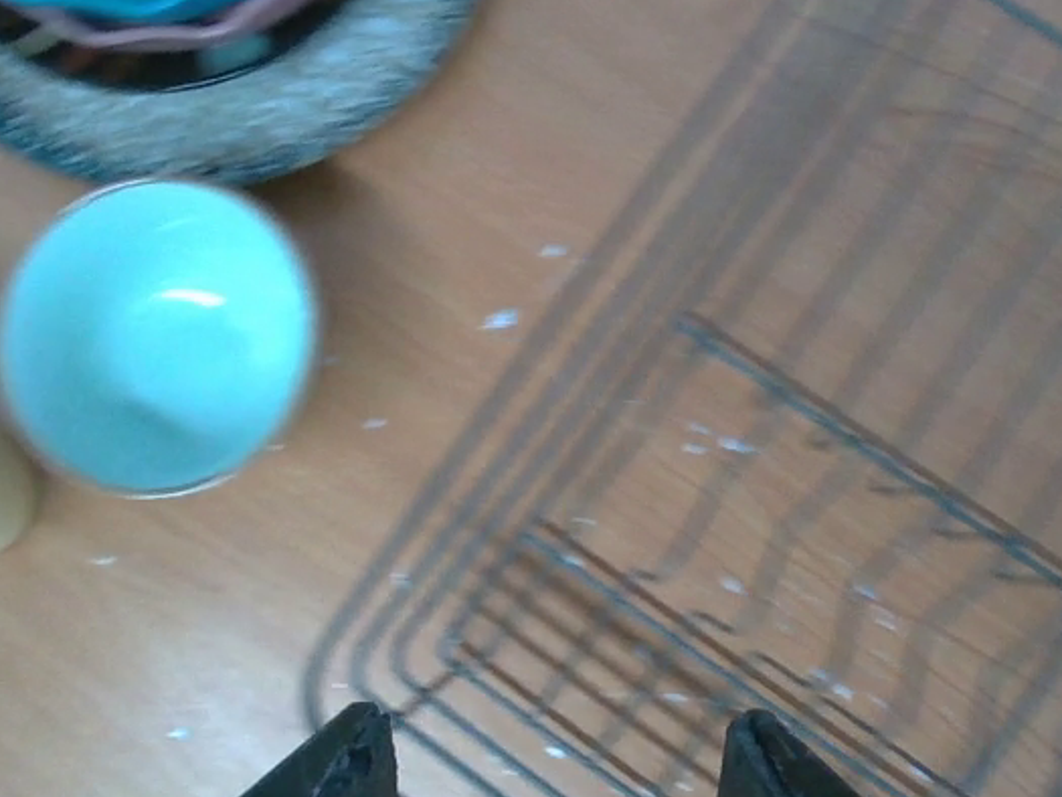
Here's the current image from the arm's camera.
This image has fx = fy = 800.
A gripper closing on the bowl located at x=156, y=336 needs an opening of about 0.12 meters.
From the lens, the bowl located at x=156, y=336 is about 0.33 meters away.
